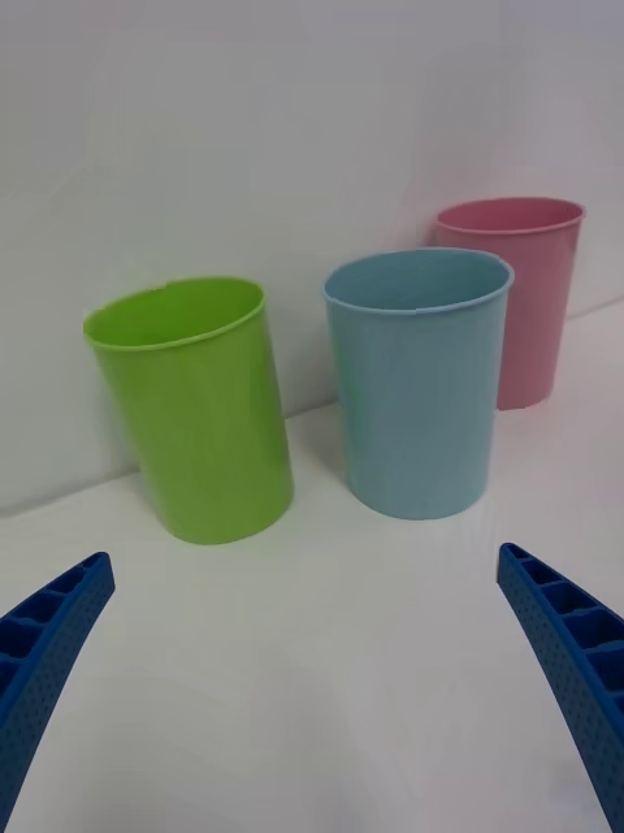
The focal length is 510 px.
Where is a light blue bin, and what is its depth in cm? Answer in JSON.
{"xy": [417, 385], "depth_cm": 42.2}
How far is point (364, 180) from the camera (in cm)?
58.3
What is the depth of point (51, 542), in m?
0.554
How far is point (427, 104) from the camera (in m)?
0.568
